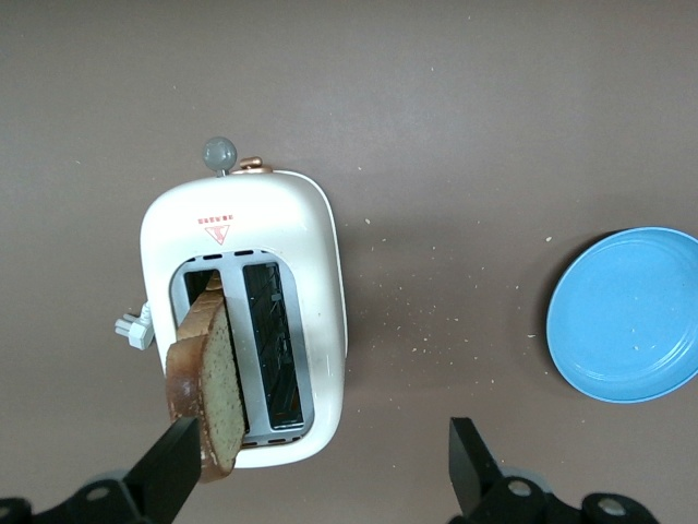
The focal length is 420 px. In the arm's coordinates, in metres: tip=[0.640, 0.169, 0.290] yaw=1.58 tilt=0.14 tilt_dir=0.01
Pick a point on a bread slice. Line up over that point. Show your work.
Bread slice: at (202, 386)
Going straight down, the gripper lands at: (338, 299)
Gap right in the image ≈ -0.074 m
Gap up in the image ≈ -0.020 m
Image right, in the arm's axes = (cos(yaw), sin(yaw)) = (cos(1.58), sin(1.58)) = (-0.009, 1.000)
Image up, in the arm's axes = (-sin(yaw), cos(yaw)) = (-1.000, -0.009)
Move = gap right × image right + gap up × image up = -0.074 × (-0.009, 1.000) + (-0.020) × (-1.000, -0.009) = (0.021, -0.074) m
Target = tip + move = (0.640, 0.169) + (0.021, -0.074) = (0.661, 0.095) m
Distance to move = √(0.021² + (-0.074)²) = 0.077 m
Lined up already (within 0.02 m)? 0.077 ≥ 0.02, so no
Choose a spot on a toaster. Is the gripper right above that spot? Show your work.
Toaster: at (253, 226)
Going straight down, the gripper lands at: (338, 299)
Gap right in the image ≈ -0.054 m
Gap up in the image ≈ 0.061 m
Image right, in the arm's axes = (cos(yaw), sin(yaw)) = (cos(1.58), sin(1.58)) = (-0.009, 1.000)
Image up, in the arm's axes = (-sin(yaw), cos(yaw)) = (-1.000, -0.009)
Move = gap right × image right + gap up × image up = -0.054 × (-0.009, 1.000) + 0.061 × (-1.000, -0.009) = (-0.061, -0.055) m
Target = tip + move = (0.640, 0.169) + (-0.061, -0.055) = (0.579, 0.114) m
Distance to move = √((-0.061)² + (-0.055)²) = 0.082 m
Lined up (within 0.02 m)? 0.082 ≥ 0.02, so no
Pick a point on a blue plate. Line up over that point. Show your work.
Blue plate: at (624, 305)
Going straight down, the gripper lands at: (338, 299)
Gap right in the image ≈ 0.311 m
Gap up in the image ≈ -0.057 m
Image right, in the arm's axes = (cos(yaw), sin(yaw)) = (cos(1.58), sin(1.58)) = (-0.009, 1.000)
Image up, in the arm's axes = (-sin(yaw), cos(yaw)) = (-1.000, -0.009)
Move = gap right × image right + gap up × image up = 0.311 × (-0.009, 1.000) + (-0.057) × (-1.000, -0.009) = (0.054, 0.312) m
Target = tip + move = (0.640, 0.169) + (0.054, 0.312) = (0.694, 0.481) m
Distance to move = √(0.054² + 0.312²) = 0.317 m
Lined up already (within 0.02 m)? 0.317 ≥ 0.02, so no
